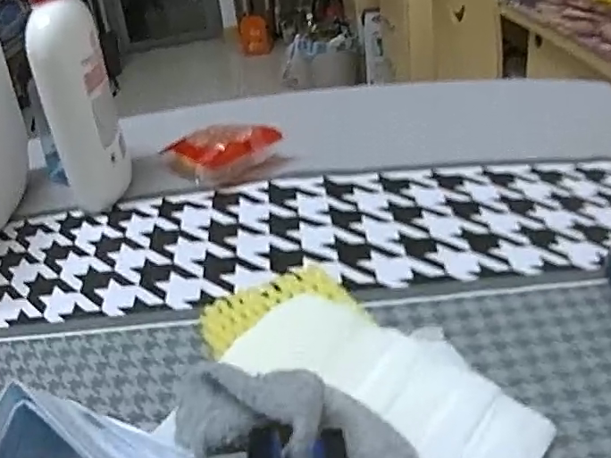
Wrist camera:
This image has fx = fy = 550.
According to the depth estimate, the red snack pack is 35 centimetres from the camera.
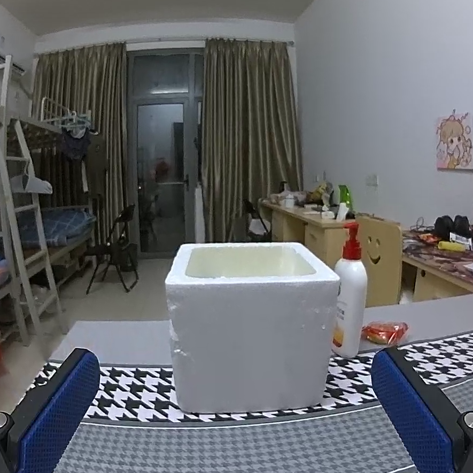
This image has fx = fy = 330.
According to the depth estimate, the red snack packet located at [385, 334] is 48 centimetres from the camera.
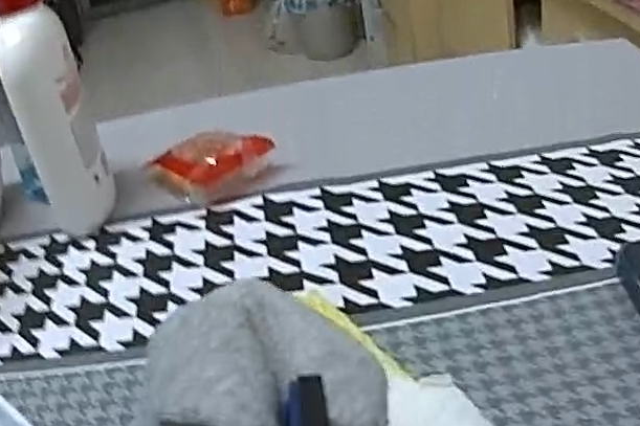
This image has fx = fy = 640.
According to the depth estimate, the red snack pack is 40 centimetres from the camera.
